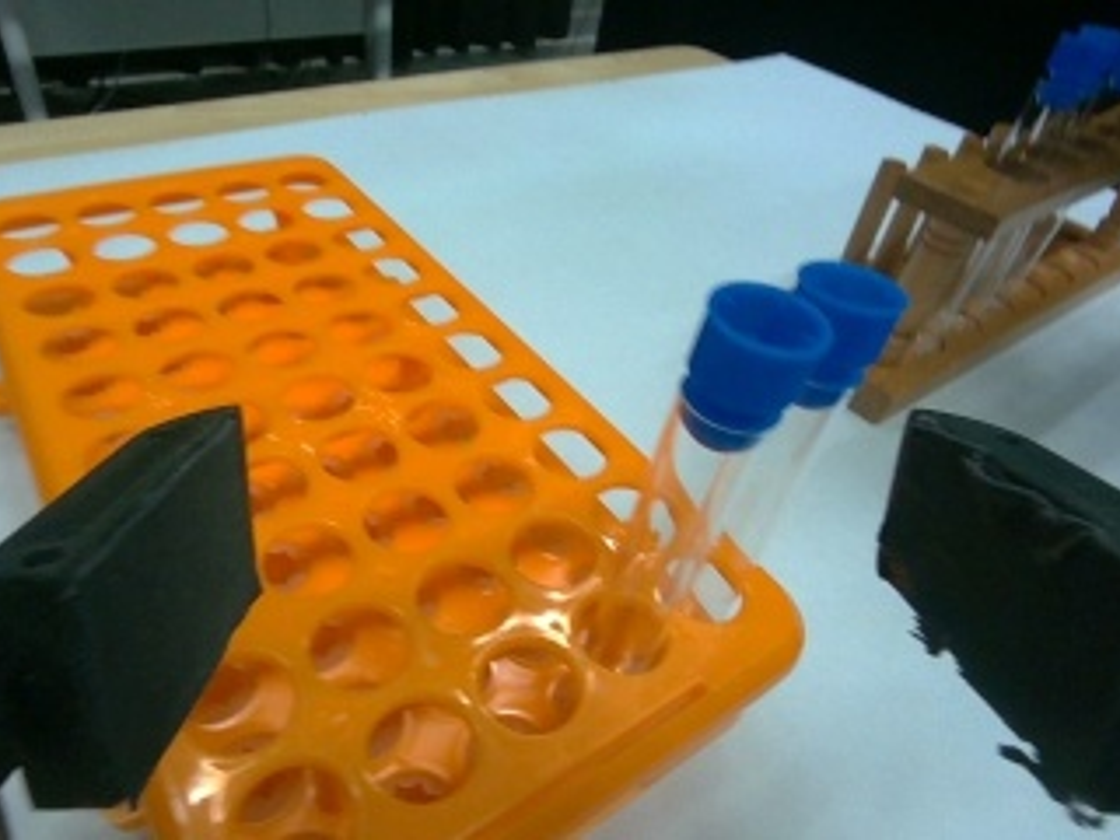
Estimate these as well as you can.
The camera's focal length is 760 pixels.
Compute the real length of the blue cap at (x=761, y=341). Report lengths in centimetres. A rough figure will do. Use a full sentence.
The physical length of the blue cap at (x=761, y=341) comes to roughly 2 cm.
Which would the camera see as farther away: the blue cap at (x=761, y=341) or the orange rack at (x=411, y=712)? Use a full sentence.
Ranking the blue cap at (x=761, y=341) and the orange rack at (x=411, y=712) by depth, the farther comes out as the orange rack.
